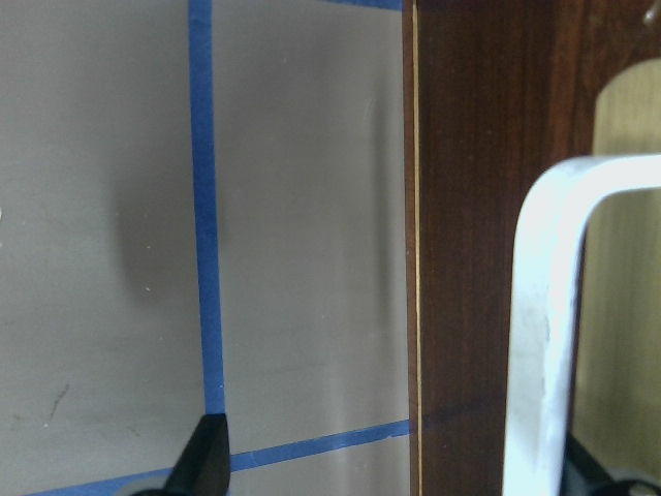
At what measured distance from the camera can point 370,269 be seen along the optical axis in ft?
0.87

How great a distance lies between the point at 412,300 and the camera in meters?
0.27

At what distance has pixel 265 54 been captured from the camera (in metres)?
0.22

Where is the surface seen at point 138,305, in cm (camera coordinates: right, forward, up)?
(-9.1, 22.4, -2.6)

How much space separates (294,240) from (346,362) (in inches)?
3.04

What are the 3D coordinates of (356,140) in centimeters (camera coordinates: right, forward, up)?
(1.2, 24.8, 5.7)

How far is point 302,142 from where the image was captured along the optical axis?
0.24 m

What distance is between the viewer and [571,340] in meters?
0.13

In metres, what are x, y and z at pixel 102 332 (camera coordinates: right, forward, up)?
(-0.106, 0.221, -0.038)

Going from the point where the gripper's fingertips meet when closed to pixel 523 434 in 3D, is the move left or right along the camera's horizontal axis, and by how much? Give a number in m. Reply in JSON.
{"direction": "right", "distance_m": 0.041}

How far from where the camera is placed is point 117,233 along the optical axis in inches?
8.48

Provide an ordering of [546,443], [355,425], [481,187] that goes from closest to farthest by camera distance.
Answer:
[546,443]
[481,187]
[355,425]

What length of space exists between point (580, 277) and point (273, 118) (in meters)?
0.15

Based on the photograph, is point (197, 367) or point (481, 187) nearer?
point (481, 187)

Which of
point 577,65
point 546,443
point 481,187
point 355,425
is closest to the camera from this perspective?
point 546,443

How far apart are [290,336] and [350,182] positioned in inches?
3.44

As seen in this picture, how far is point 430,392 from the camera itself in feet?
0.86

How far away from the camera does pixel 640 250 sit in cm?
13.0

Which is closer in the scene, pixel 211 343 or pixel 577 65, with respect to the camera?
pixel 577 65

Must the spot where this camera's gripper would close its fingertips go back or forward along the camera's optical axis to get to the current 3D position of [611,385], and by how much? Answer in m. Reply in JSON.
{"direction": "back", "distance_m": 0.019}

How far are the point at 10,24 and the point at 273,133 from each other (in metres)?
0.11

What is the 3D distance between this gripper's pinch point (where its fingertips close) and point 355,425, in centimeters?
12.7

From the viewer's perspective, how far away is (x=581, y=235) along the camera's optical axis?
5.09 inches

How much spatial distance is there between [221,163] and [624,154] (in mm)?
163

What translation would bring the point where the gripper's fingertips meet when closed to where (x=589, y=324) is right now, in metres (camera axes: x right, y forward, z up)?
(0.064, -0.017, 0.035)

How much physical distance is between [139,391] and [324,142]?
0.499ft
